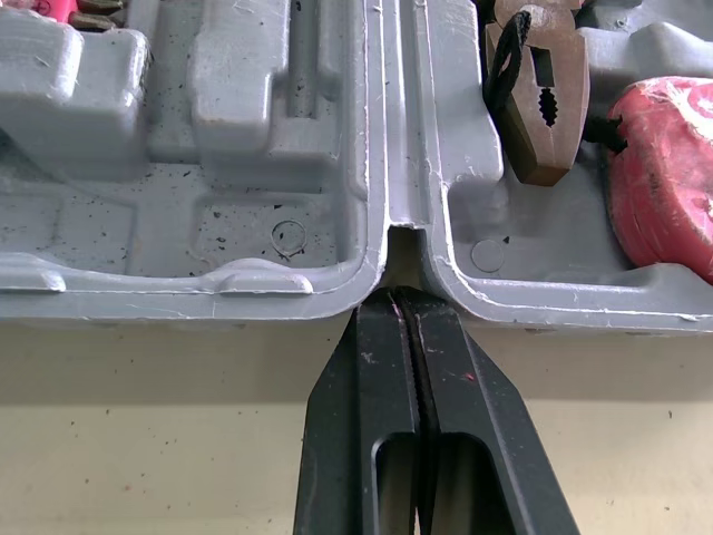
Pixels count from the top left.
what depth is point [281, 240] at
Answer in millimetres. Number only. 100
what depth is point [30, 79] at
Answer in millimetres. Number only. 83
what depth is point [75, 202] at
Answer in millimetres. Number only. 98
what depth is point [578, 107] at
Answer in millimetres. Number only. 105
what depth is point [291, 312] at
Answer in millimetres. Number only. 74
what depth is point [137, 17] at
Answer in millimetres. Number only. 102
Where along the depth axis is point [166, 135], counting from the camera? Answer in millimetres. Number only. 99
